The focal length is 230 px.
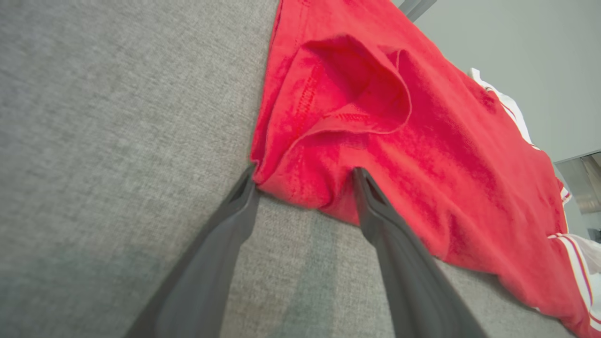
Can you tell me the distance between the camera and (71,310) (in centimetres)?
5.8

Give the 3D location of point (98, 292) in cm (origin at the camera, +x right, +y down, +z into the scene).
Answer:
(-5.7, 3.7, 6.2)

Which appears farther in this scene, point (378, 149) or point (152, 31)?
point (378, 149)

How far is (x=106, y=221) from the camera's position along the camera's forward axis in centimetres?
6.7

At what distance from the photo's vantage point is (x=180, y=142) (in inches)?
3.29

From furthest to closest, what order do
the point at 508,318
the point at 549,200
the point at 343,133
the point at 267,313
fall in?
1. the point at 549,200
2. the point at 508,318
3. the point at 343,133
4. the point at 267,313

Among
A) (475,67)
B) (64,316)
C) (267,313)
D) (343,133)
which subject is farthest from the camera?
(475,67)

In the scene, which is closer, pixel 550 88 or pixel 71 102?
pixel 71 102

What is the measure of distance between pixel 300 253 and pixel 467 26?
2.312ft

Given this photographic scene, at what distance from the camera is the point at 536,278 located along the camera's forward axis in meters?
0.157

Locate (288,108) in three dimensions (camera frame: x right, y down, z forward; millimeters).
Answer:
(-5, -24, 106)

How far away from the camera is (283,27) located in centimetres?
12.4

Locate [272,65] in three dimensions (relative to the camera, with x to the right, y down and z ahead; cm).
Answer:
(-1.4, -4.7, 11.2)

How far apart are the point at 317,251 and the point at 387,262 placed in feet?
0.107

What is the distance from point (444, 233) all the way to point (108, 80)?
0.550 feet

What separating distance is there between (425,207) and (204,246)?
0.112 metres

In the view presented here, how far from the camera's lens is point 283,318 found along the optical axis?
0.083 metres

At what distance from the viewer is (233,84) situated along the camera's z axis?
0.102m

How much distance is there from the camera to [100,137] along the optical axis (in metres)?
0.072

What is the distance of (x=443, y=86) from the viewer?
0.210 metres

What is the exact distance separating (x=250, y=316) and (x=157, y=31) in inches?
4.55

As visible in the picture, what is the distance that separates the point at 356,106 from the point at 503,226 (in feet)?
0.445

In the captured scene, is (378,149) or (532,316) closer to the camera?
(378,149)
